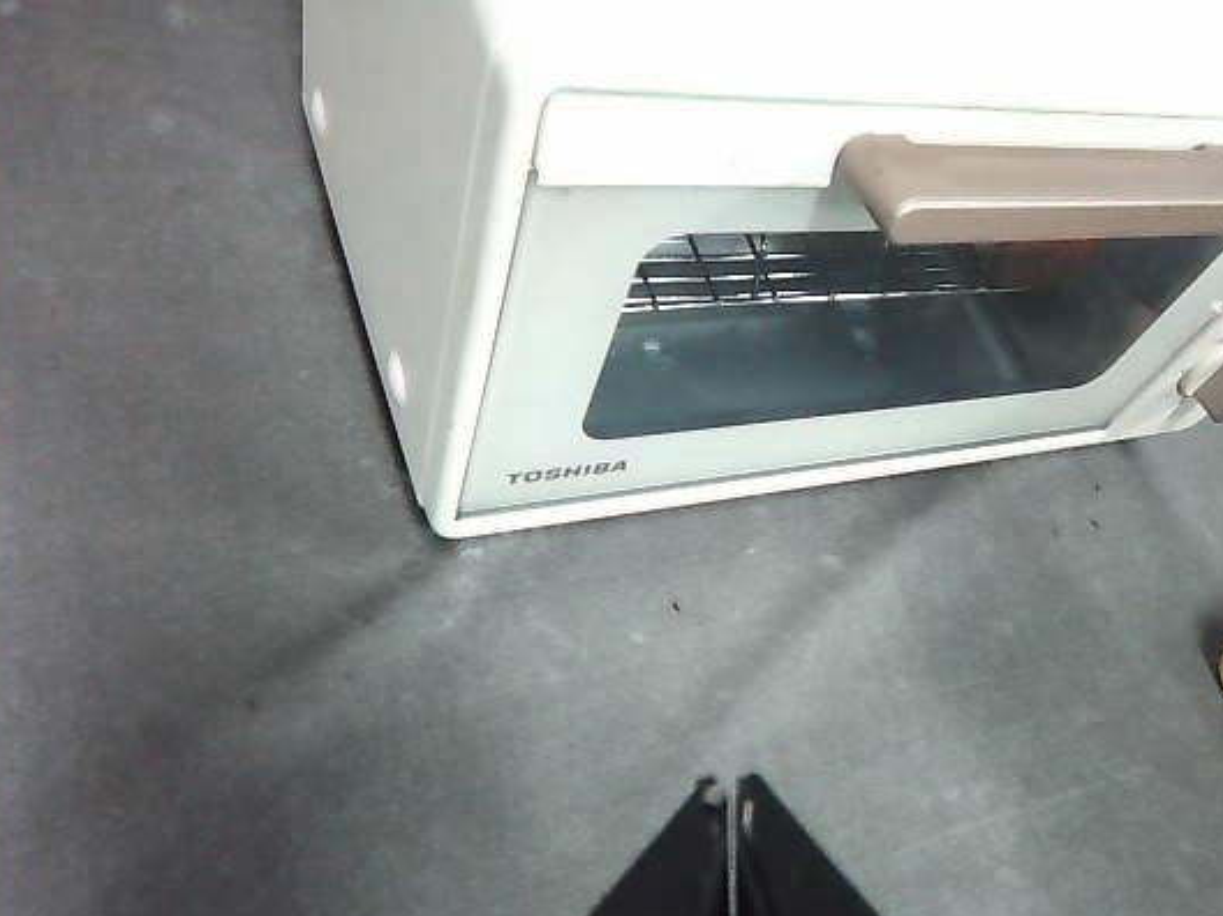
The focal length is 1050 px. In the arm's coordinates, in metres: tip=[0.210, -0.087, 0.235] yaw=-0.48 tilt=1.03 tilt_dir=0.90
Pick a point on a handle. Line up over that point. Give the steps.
Handle: pixel (930, 195)
Where the gripper would land: below the image
Gap right in the image ≈ 0.049 m
Gap up in the image ≈ 0.156 m
Image right, in the arm's axes = (cos(yaw), sin(yaw)) = (cos(-0.48), sin(-0.48)) = (0.887, -0.462)
Image up, in the arm's axes = (-sin(yaw), cos(yaw)) = (0.462, 0.887)
Move = gap right * image right + gap up * image up = 0.049 * (0.887, -0.462) + 0.156 * (0.462, 0.887) = (0.116, 0.116) m
Goal = tip + move = (0.210, -0.087) + (0.116, 0.116) = (0.326, 0.029) m
Distance to move = sqrt(0.116^2 + 0.116^2) = 0.164 m
Lined up already (within 0.02 m)? 0.164 >= 0.02, so no
